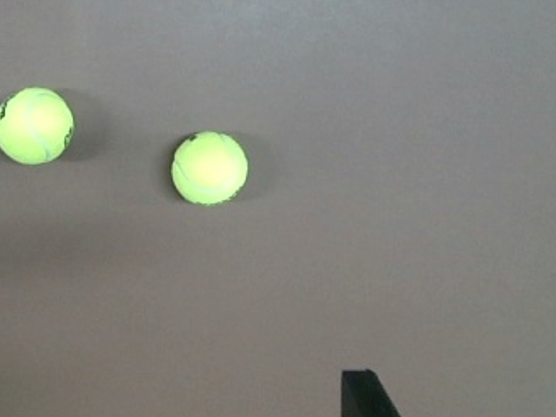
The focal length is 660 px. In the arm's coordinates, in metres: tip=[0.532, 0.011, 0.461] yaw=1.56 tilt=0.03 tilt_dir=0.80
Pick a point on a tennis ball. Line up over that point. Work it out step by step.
Tennis ball: at (36, 124)
Spot straight below the gripper: (164, 141)
Error right in the image: about -0.106 m
Error up in the image: about 0.026 m
Image right, in the arm's axes = (cos(yaw), sin(yaw)) = (cos(1.56), sin(1.56)) = (0.011, 1.000)
Image up, in the arm's axes = (-sin(yaw), cos(yaw)) = (-1.000, 0.011)
Move = error right * image right + error up * image up = -0.106 * (0.011, 1.000) + 0.026 * (-1.000, 0.011) = (-0.027, -0.106) m
Target = tip + move = (0.532, 0.011) + (-0.027, -0.106) = (0.505, -0.095) m
Distance to move = sqrt((-0.027)^2 + (-0.106)^2) = 0.109 m
Lined up before the move (within 0.02 m)? 0.109 >= 0.02, so no
